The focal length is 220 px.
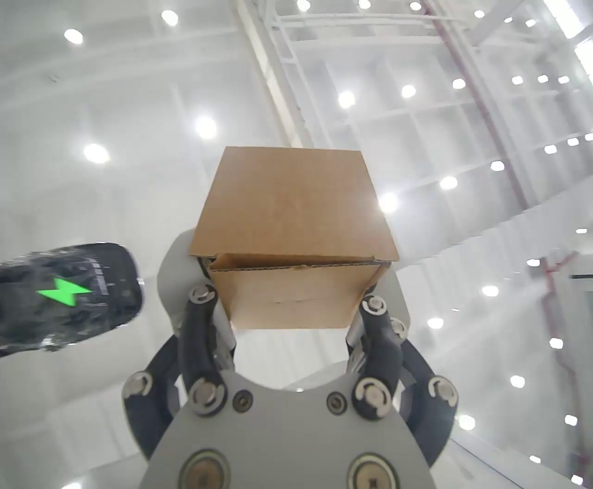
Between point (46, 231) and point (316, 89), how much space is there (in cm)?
659.3

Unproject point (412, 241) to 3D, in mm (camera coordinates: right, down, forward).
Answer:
(3155, -142, 5606)

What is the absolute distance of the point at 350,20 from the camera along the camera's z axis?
18.796 ft

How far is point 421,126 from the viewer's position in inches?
233.54

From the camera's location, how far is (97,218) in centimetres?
431.3

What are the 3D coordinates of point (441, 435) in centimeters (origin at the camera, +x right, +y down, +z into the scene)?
(4.6, 5.7, 6.1)

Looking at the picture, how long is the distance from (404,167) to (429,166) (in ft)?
2.480

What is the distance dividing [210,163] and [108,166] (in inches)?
84.74

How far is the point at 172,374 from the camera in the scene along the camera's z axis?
0.250ft

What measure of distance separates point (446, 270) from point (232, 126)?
6.237m

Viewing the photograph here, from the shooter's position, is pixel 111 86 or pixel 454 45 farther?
pixel 454 45

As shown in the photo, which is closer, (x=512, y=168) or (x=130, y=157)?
(x=130, y=157)

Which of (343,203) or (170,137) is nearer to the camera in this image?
(343,203)

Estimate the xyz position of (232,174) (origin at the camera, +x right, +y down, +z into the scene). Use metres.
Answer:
(-0.030, -0.038, 0.116)

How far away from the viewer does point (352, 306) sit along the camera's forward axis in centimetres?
11.8

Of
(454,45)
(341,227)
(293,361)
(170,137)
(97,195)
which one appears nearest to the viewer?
(341,227)

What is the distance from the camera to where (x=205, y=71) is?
5189 millimetres

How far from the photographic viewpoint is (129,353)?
12.376 ft

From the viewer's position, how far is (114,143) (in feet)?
15.320

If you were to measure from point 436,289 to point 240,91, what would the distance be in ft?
22.175

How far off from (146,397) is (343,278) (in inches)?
3.24

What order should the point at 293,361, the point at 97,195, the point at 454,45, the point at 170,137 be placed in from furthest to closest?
the point at 454,45 → the point at 170,137 → the point at 97,195 → the point at 293,361

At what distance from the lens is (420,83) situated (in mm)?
6025
